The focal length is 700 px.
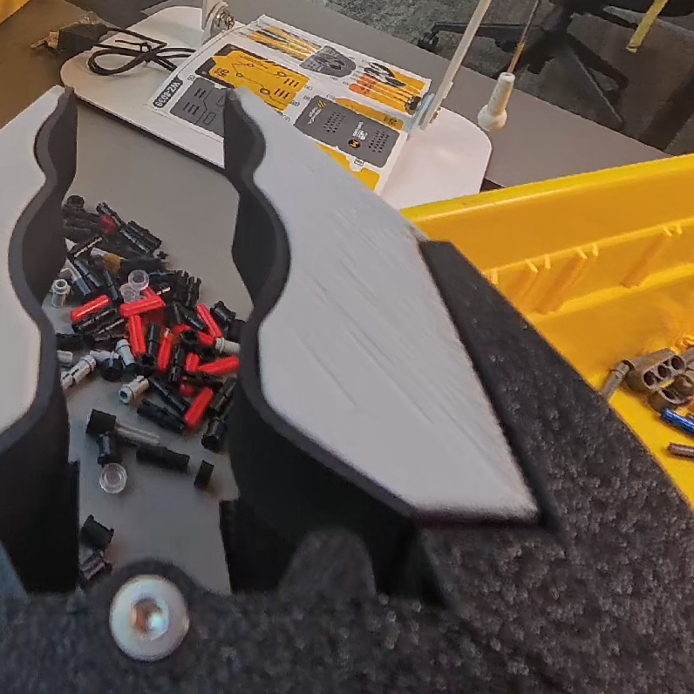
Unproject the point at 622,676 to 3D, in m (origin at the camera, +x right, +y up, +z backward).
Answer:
(0.018, -0.022, -0.067)

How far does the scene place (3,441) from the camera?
0.217 feet

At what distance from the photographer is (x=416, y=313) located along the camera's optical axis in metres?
0.089

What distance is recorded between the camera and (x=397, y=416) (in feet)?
0.259

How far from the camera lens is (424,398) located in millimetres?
81

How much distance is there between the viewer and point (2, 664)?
0.170 ft

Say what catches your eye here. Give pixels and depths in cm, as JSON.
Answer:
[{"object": "yellow bin", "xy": [678, 232], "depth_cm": 27.1}]

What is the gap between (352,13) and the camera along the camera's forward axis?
2.404m

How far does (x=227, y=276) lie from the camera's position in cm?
28.6

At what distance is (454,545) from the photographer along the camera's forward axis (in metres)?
0.071
